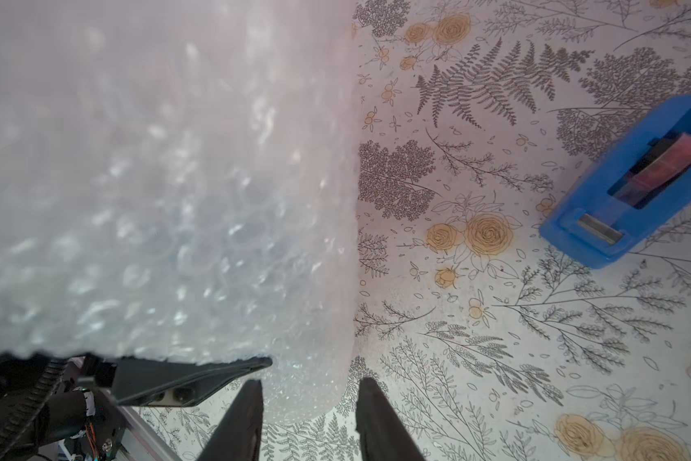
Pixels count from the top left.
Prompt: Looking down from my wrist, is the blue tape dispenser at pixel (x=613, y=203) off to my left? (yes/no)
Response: No

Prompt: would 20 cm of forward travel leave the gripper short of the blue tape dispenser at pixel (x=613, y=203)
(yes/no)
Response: No

